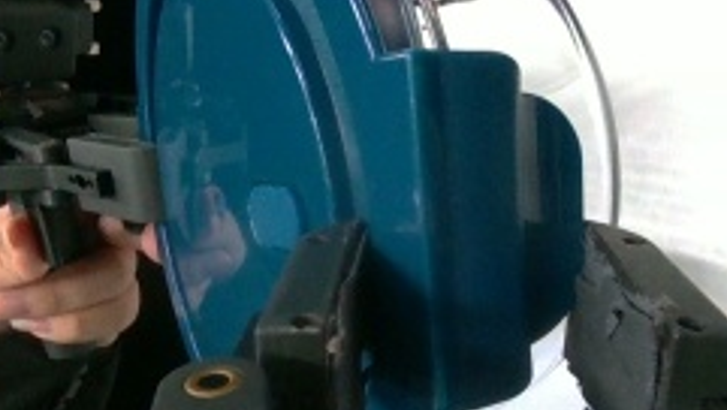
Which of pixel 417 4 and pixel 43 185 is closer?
pixel 417 4

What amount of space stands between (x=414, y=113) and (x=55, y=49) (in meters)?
0.247

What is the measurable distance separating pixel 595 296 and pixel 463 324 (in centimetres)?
1.9

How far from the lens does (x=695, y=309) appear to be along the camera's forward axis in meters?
0.072

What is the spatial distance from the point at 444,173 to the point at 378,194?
0.012 m

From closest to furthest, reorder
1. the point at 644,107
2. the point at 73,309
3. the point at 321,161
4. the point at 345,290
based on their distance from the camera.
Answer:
the point at 345,290
the point at 321,161
the point at 73,309
the point at 644,107

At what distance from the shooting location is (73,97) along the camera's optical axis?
0.283m

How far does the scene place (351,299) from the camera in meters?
0.083

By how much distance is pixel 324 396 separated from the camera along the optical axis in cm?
7.0

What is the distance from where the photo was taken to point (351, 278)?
3.33 inches

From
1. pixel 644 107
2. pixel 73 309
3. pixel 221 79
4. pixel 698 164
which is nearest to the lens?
pixel 221 79

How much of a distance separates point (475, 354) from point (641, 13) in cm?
51.2

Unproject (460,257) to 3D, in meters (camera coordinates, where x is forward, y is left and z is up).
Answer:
(0.090, -0.013, -0.007)

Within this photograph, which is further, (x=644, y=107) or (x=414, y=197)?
(x=644, y=107)

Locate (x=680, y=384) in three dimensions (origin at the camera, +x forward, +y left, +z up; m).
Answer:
(0.068, -0.035, -0.020)

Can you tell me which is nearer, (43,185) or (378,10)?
(378,10)

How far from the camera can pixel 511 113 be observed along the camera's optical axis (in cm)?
9.2

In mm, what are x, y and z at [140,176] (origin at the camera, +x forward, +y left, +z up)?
(206, 68, 8)

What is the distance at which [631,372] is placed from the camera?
2.98 inches

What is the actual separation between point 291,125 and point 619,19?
494mm

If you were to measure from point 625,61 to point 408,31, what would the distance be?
464 mm

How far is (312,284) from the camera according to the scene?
0.080 meters

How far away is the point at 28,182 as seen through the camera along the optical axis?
228 millimetres
